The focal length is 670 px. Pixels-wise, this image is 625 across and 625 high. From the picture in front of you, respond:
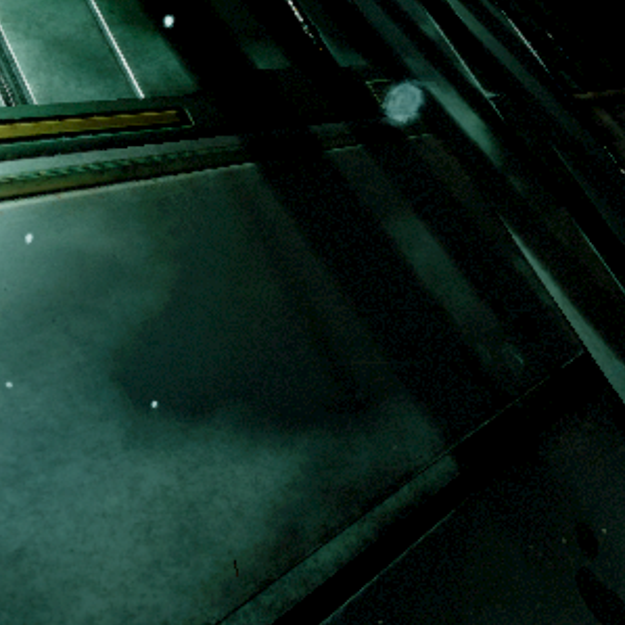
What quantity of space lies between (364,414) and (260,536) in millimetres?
300

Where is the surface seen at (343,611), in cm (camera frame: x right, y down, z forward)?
(3, 40, 98)

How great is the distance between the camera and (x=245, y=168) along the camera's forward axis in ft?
4.07

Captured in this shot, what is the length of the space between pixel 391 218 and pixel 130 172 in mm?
612

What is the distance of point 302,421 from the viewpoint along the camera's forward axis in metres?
1.07

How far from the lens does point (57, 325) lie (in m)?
0.87

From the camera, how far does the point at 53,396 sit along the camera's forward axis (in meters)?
0.83

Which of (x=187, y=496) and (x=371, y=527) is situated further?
(x=371, y=527)

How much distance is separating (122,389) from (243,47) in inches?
34.6

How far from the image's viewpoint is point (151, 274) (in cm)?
100

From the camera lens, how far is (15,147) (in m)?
0.94

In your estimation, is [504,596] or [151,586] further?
[504,596]

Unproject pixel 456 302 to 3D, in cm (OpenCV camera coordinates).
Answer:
(28, -3, 147)

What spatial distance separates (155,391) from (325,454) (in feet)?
0.96

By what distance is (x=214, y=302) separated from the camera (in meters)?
1.06

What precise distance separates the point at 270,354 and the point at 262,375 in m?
0.04

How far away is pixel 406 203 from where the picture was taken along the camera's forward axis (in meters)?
1.52

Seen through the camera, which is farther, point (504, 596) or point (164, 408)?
point (504, 596)

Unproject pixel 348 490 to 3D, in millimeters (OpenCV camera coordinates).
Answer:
(42, 263, 1074)

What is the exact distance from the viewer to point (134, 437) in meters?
0.88

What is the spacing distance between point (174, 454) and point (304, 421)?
24 cm

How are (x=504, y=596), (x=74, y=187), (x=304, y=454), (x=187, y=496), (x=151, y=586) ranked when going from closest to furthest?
(x=151, y=586), (x=187, y=496), (x=74, y=187), (x=304, y=454), (x=504, y=596)

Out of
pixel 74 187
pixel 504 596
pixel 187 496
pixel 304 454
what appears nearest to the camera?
pixel 187 496
